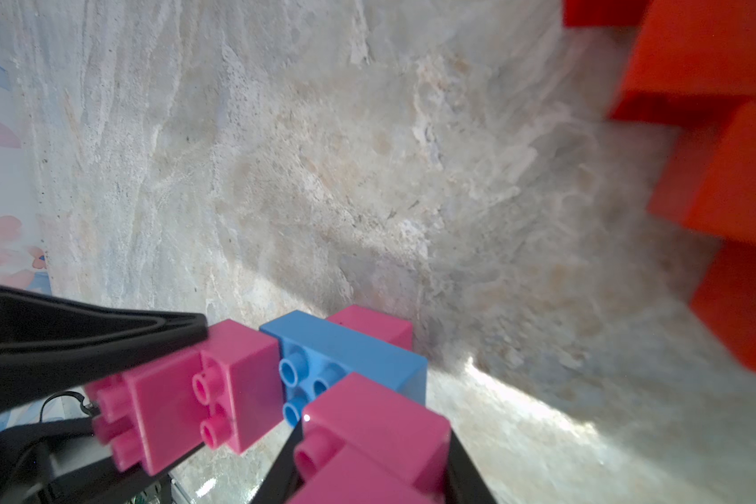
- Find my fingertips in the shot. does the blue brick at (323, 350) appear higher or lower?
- Higher.
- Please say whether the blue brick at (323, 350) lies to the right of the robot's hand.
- No.
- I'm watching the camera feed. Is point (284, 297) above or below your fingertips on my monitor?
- Above.
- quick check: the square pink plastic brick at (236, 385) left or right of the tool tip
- Left.
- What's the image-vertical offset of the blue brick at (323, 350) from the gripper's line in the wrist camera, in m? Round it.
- Up 0.02 metres.
